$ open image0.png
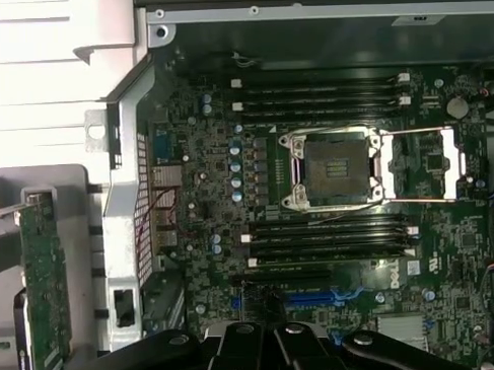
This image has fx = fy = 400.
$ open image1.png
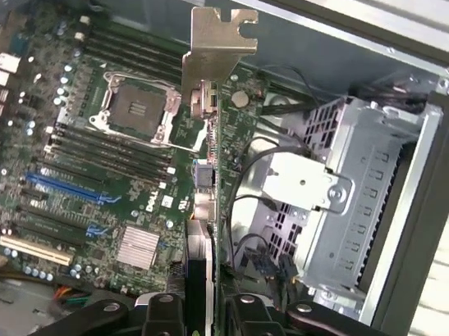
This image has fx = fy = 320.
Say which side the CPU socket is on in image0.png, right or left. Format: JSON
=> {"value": "right"}
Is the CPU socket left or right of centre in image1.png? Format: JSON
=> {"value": "left"}
